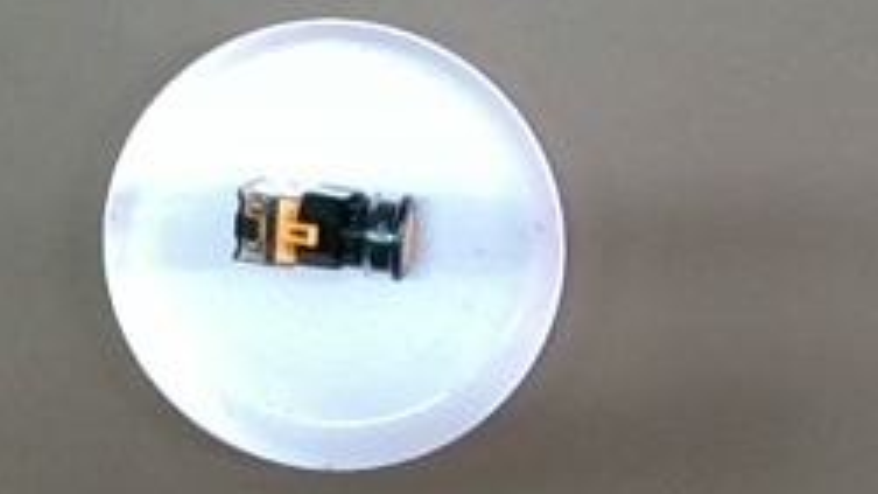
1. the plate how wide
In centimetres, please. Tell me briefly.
I'd estimate 18.8 centimeters.
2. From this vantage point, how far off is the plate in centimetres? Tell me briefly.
Maybe 57.4 centimeters.
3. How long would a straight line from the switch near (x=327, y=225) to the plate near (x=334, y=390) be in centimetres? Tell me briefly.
About 8.4 centimeters.
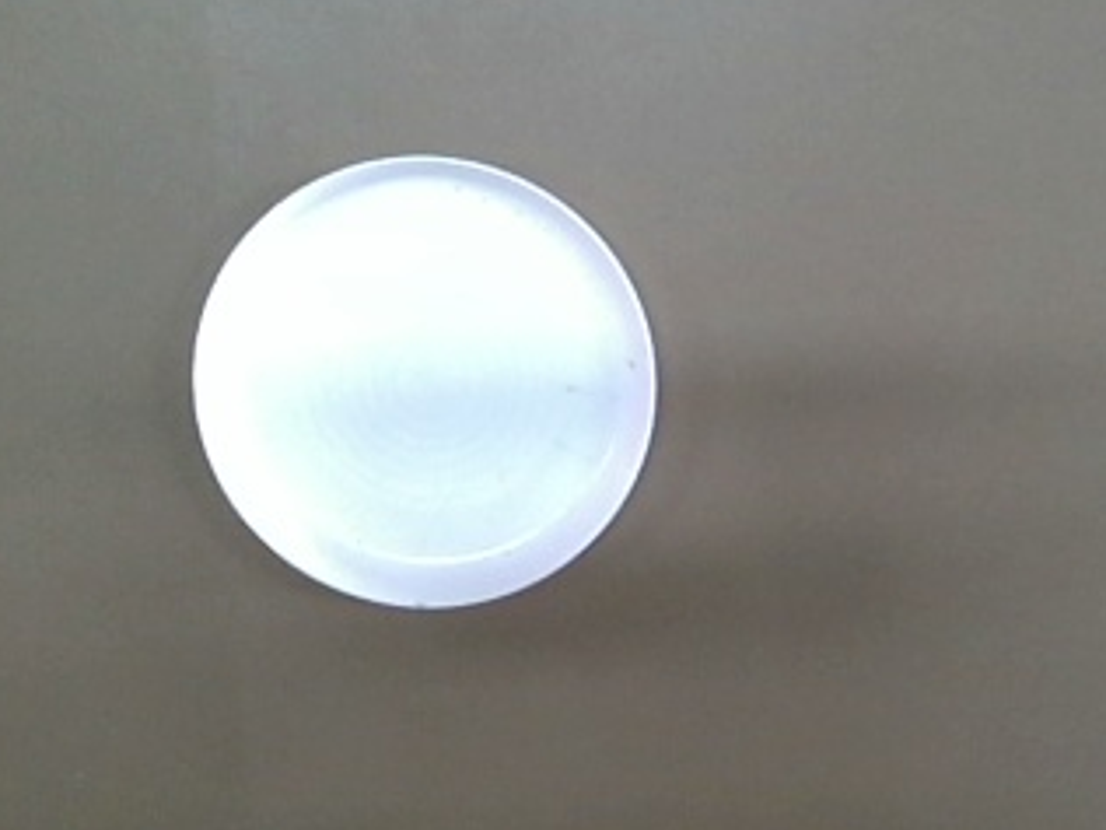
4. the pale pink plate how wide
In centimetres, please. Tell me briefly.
I'd estimate 18.7 centimeters.
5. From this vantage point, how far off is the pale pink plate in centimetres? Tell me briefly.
Maybe 56.1 centimeters.
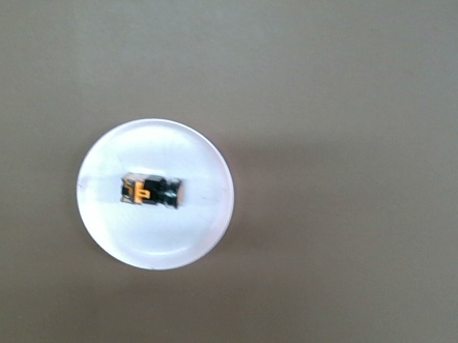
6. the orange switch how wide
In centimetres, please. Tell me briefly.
I'd estimate 3.3 centimeters.
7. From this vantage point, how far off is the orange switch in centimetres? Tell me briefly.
Maybe 45.4 centimeters.
